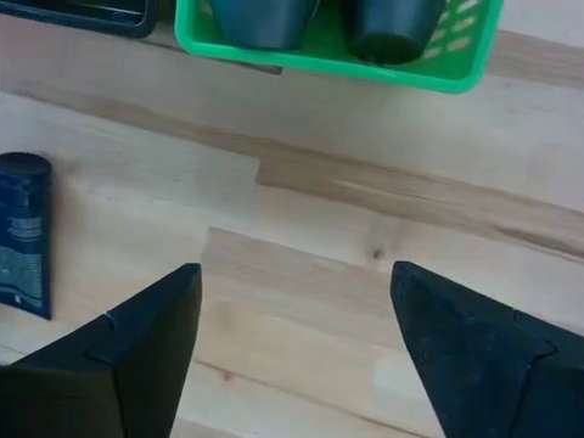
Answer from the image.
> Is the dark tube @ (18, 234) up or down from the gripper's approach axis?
down
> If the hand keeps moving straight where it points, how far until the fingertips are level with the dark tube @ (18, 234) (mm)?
106 mm
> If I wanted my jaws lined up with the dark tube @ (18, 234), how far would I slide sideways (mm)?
left by 149 mm
